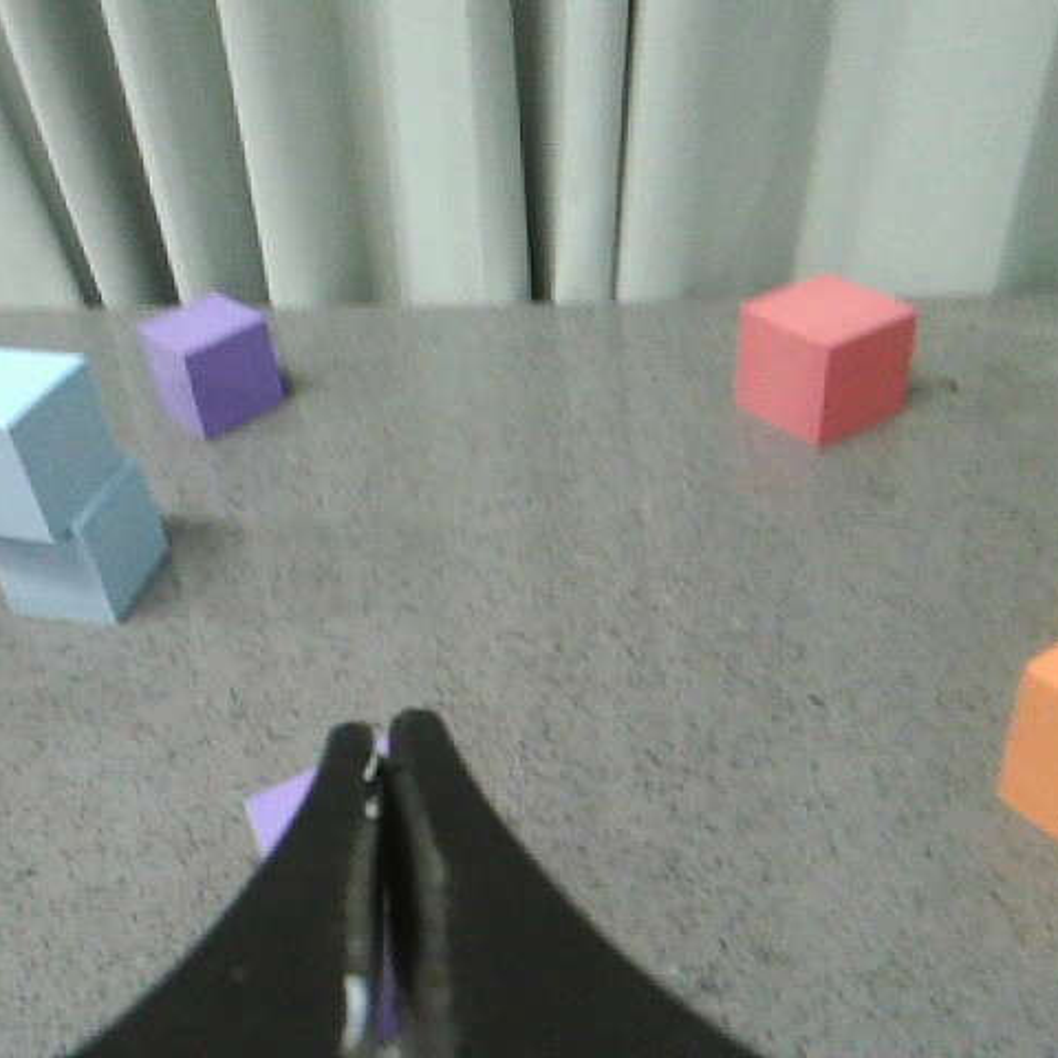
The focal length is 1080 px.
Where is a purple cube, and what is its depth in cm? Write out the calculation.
Location: (210, 351)
Endpoints: (190, 304), (239, 425)
Span in pixels = √((239 - 190)² + (425 - 304)²) = 131 px
True span ≈ 8.0 cm
Distance from the camera = focal length × true span / span in pixels = 1080 × 8.0 / 131 = 66.0 cm
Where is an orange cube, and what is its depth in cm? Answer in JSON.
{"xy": [1048, 750], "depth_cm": 35.7}
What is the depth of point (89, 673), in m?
0.51
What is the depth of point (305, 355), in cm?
73.6
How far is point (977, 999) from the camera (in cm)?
33.0
